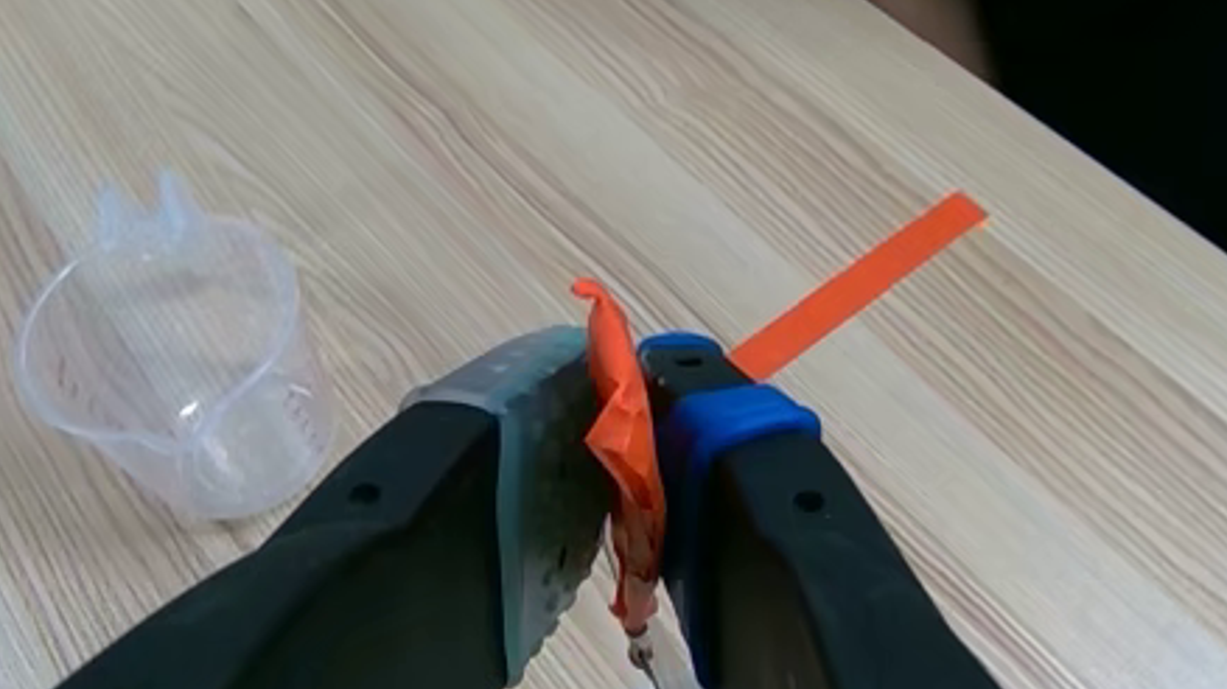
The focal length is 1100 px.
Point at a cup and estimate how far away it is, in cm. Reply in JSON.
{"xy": [177, 351], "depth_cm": 46.9}
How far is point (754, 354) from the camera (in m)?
0.468
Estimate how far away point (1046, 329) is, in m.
0.474
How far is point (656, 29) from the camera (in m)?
0.582
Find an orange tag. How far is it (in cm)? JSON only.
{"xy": [620, 432], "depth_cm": 11.0}
